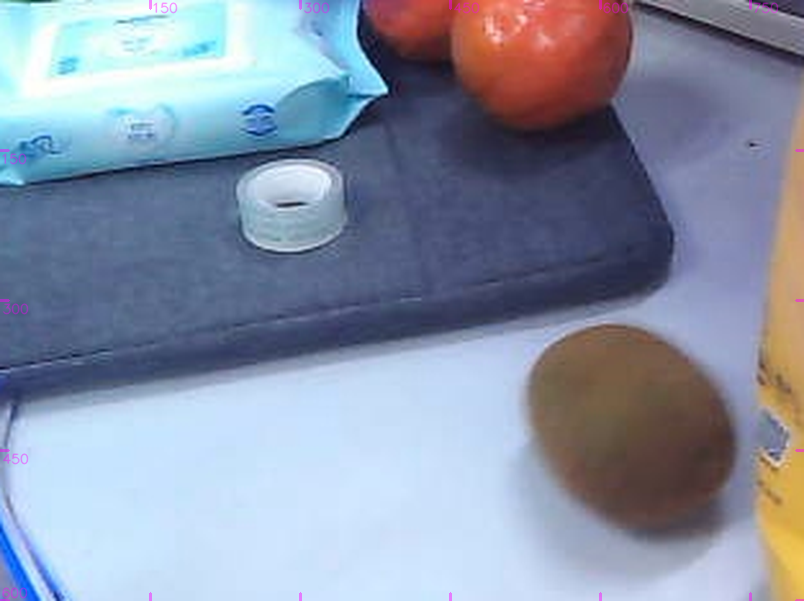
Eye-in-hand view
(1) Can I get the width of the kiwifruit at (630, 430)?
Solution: roughly 0.068 m
